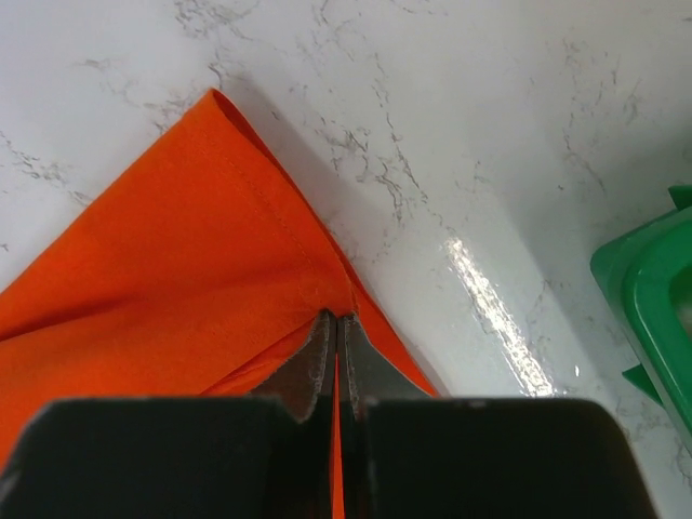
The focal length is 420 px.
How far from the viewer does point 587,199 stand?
173mm

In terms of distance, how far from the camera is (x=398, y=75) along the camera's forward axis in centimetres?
17.6

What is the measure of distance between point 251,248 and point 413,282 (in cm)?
7.4

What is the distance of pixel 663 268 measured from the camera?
0.379 feet

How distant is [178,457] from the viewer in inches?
1.21

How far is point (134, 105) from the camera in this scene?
19.2 cm

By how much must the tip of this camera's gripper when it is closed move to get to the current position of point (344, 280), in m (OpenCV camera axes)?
(0.002, -0.012, 0.035)

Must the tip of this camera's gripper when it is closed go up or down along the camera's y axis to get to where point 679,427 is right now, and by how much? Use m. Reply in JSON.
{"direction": "down", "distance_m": 0.031}

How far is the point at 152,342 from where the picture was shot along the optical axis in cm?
20.0

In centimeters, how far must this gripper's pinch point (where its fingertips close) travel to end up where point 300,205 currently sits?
5.8

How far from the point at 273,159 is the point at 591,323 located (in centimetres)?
15.5

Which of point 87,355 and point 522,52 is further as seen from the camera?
point 87,355

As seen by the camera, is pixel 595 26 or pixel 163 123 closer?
pixel 595 26

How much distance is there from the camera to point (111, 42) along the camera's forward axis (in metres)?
0.189

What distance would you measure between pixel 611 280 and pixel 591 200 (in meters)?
0.061

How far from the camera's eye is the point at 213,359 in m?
0.199

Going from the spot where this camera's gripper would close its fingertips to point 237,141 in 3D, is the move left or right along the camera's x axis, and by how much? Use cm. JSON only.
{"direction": "left", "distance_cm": 4.4}

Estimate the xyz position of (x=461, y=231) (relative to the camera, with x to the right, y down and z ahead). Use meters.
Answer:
(0.050, -0.012, 0.182)

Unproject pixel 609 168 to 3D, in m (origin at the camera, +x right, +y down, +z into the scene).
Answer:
(0.108, -0.038, 0.170)

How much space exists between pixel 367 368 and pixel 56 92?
0.660 ft

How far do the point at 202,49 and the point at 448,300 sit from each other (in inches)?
6.08

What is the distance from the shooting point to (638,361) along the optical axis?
0.591 feet

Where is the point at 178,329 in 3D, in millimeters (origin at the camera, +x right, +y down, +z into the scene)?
(-78, 32, 198)
